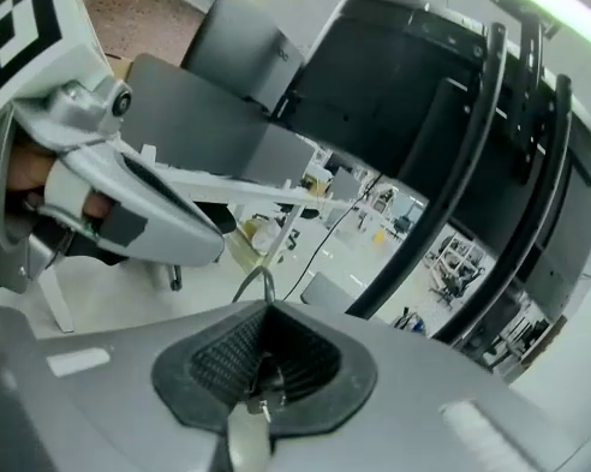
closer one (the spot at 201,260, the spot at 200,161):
spot at 201,260
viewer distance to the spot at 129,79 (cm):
18
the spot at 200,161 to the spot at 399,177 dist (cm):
52
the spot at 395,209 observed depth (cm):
549
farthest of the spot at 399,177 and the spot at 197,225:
spot at 399,177
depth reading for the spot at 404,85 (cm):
34
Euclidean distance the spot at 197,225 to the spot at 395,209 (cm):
637
